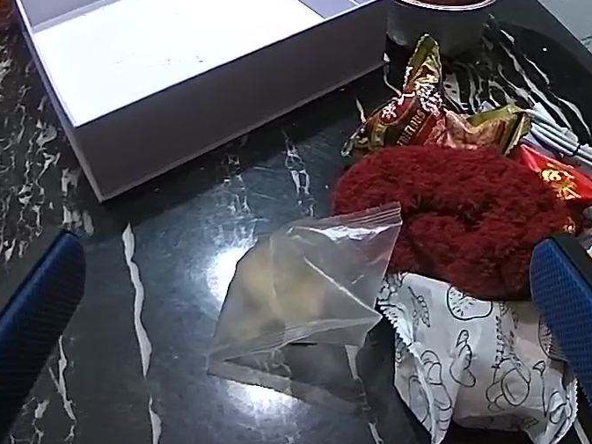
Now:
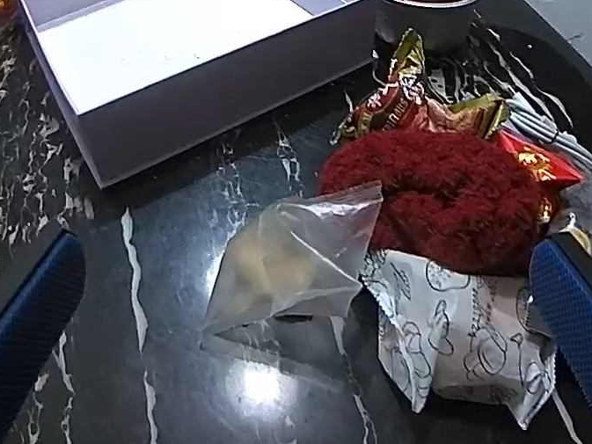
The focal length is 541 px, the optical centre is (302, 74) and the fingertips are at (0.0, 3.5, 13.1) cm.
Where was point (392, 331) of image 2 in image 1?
[410, 359]
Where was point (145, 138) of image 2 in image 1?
[147, 149]
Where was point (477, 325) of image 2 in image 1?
[501, 356]
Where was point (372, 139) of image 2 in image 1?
[389, 155]
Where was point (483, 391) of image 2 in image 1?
[503, 420]
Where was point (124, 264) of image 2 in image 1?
[126, 283]
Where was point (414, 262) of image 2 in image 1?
[434, 287]
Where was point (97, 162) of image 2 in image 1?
[96, 174]
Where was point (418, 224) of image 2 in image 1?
[438, 248]
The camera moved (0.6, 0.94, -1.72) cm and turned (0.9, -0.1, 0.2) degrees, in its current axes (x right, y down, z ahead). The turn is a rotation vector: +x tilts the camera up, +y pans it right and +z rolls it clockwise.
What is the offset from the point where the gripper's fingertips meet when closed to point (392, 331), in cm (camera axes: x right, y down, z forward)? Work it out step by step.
Match in image 1: (410, 359)
Lens distortion: too large to triangulate
Depth: about 21.6 cm
Right of the camera: about 4.0 cm
Down from the camera: about 11.3 cm
From the fingertips = (right, down, depth) - fingertips = (4.0, 11.3, 21.6) - (0.0, 3.5, 13.1) = (4.0, 7.8, 8.5) cm
Between the fingers? no
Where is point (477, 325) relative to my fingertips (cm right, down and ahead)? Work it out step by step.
Match in image 1: (501, 356)
Lens distortion: too large to triangulate
Depth: about 18.9 cm
Right of the camera: about 6.9 cm
Down from the camera: about 9.9 cm
From the fingertips = (right, down, depth) - fingertips = (6.9, 9.9, 18.9) - (0.0, 3.5, 13.1) = (6.9, 6.4, 5.8) cm
Between the fingers? no
